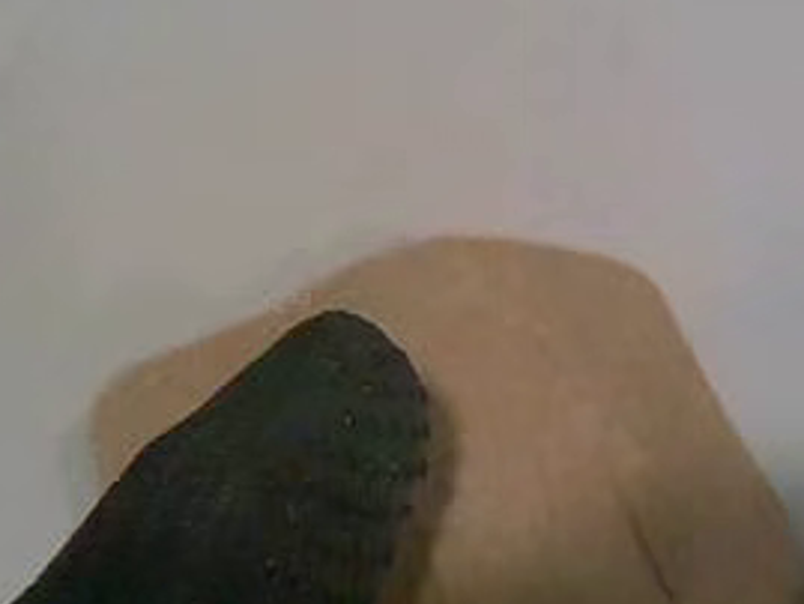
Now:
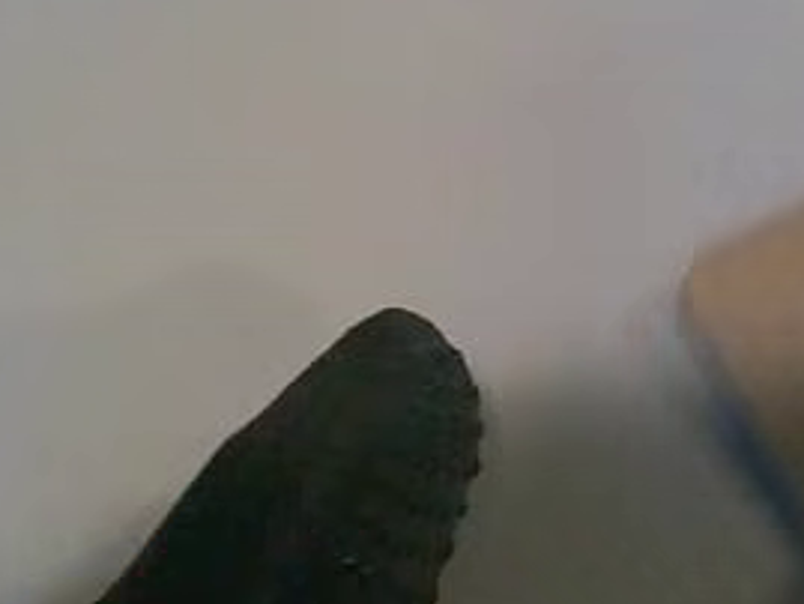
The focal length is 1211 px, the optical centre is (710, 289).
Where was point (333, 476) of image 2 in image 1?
on the gripper
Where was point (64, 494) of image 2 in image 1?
out of view
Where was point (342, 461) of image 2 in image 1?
on the gripper
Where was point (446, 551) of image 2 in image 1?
on the gripper
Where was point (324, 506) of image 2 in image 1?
on the gripper
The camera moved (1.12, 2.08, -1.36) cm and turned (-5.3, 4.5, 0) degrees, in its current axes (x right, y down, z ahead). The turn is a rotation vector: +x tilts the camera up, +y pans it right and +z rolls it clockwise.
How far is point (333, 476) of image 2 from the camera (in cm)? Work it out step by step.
Match in image 1: it moves with the camera, so can't triangulate
Depth by eye ≈ 7.5 cm
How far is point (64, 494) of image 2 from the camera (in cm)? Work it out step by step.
Match in image 1: out of view, so can't triangulate
Depth by eye ≈ 11.7 cm
